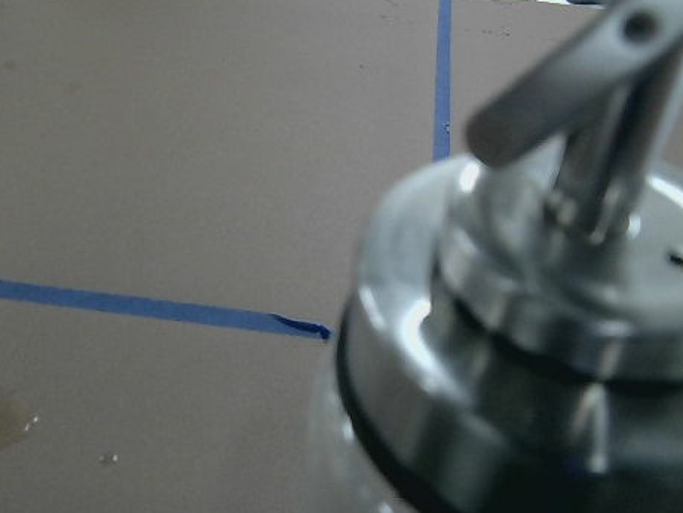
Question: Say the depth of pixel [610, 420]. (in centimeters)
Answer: 8.7 cm.

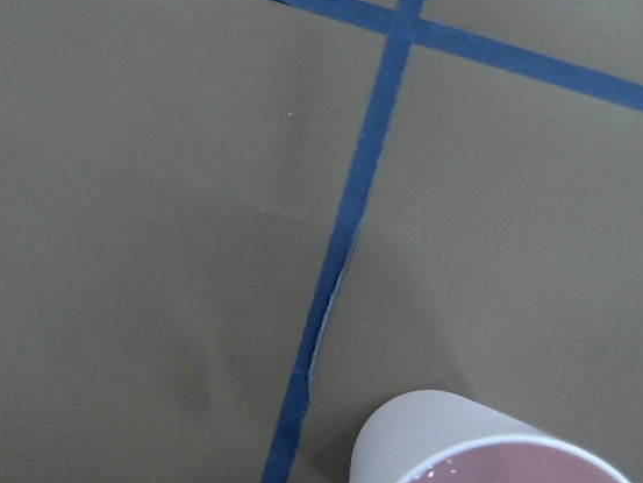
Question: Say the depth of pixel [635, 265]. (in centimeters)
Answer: 21.1 cm.

